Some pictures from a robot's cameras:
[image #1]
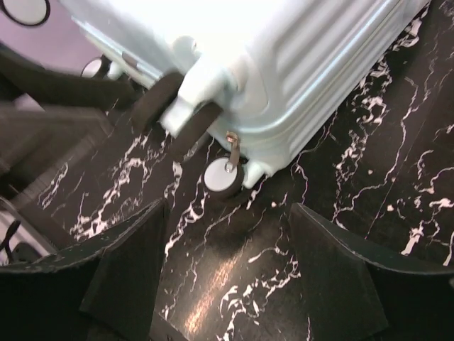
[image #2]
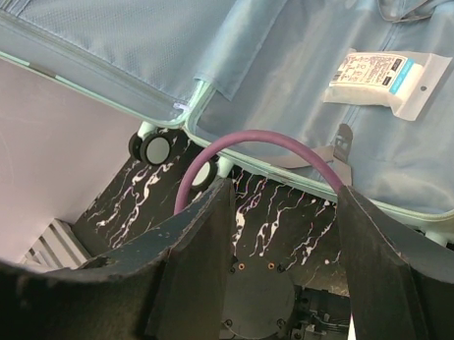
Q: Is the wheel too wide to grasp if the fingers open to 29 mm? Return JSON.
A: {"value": true}
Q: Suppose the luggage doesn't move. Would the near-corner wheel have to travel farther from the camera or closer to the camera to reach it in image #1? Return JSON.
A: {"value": "closer"}
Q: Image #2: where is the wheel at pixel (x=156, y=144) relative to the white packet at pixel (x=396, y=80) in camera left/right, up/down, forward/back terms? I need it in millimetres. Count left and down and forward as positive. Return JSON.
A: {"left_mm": 364, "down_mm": 88, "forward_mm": 121}
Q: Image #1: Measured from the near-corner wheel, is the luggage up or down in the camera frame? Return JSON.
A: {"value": "up"}
